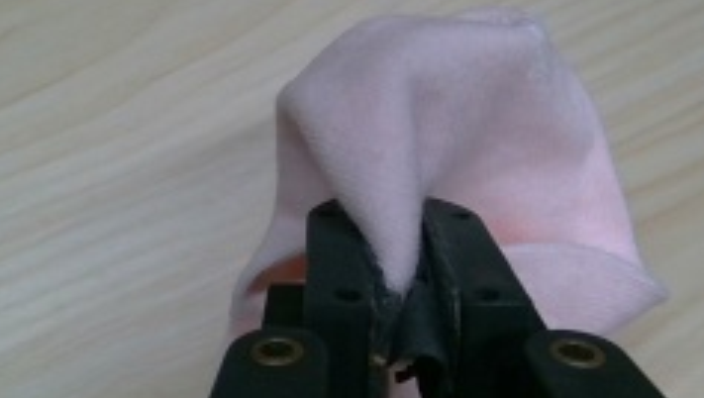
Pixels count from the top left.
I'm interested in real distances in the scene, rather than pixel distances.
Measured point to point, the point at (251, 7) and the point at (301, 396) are 0.146 meters apart.
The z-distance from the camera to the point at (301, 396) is 0.063 meters.
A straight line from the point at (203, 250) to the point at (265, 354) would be 0.091 meters long.
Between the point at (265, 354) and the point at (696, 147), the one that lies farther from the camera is the point at (696, 147).
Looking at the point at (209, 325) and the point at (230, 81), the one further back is the point at (230, 81).
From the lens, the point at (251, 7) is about 0.186 meters away.
